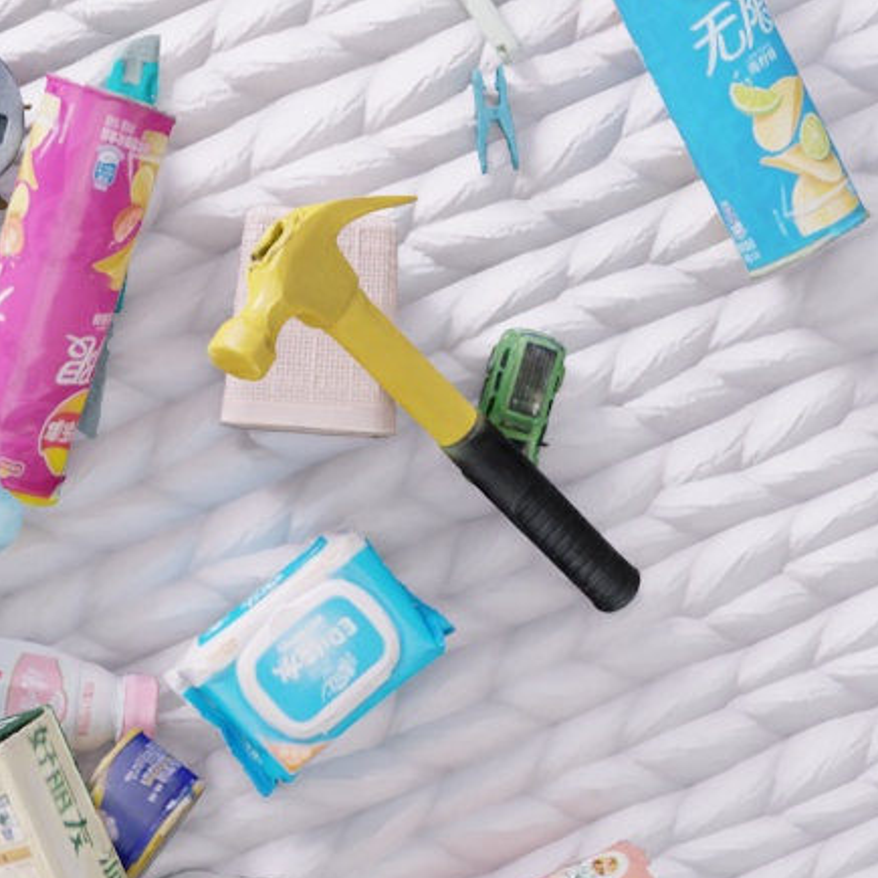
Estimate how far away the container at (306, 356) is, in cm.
96.8
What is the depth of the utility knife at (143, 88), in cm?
99.1
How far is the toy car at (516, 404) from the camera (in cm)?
100.6
